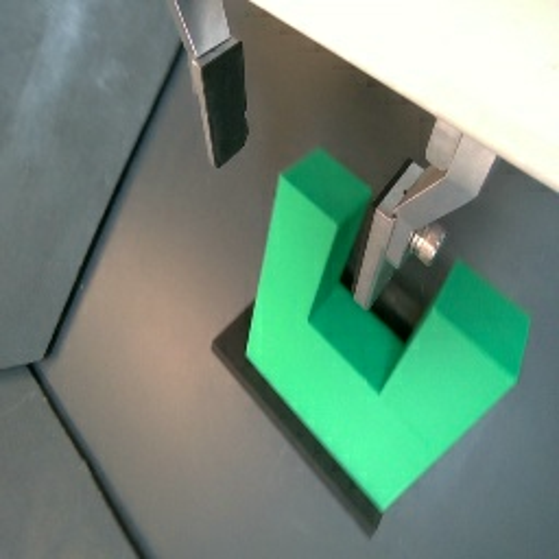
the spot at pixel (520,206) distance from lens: 0.19 m.
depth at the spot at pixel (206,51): 0.14 m.
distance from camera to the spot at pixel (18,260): 0.28 m.
